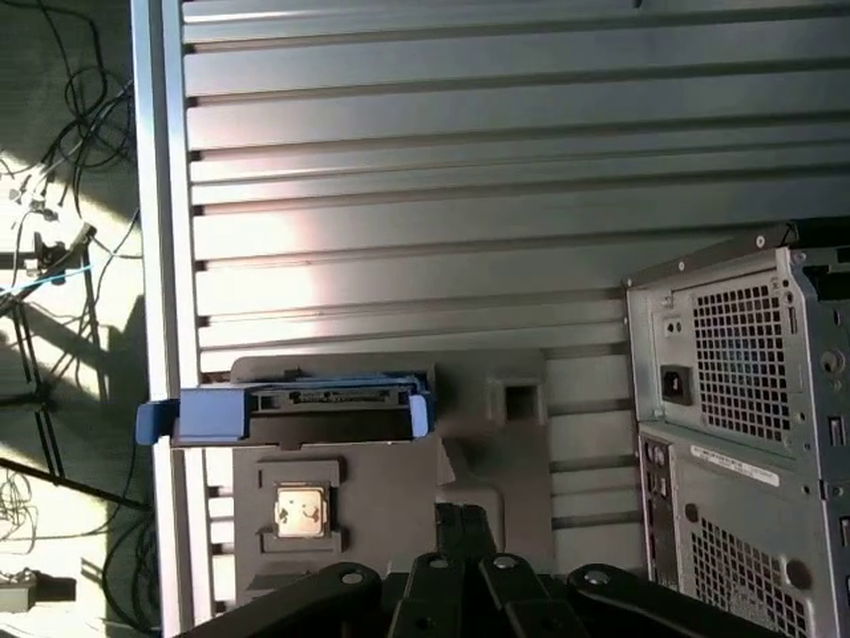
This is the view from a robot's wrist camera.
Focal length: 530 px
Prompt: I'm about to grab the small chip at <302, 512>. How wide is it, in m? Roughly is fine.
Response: 0.03 m.

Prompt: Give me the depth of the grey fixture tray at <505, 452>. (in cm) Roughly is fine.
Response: 37 cm.

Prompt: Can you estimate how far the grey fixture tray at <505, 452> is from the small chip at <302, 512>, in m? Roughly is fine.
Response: 0.14 m.

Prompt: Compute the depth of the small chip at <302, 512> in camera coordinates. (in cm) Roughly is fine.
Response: 35 cm.

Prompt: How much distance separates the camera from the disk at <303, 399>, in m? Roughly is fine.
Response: 0.22 m.

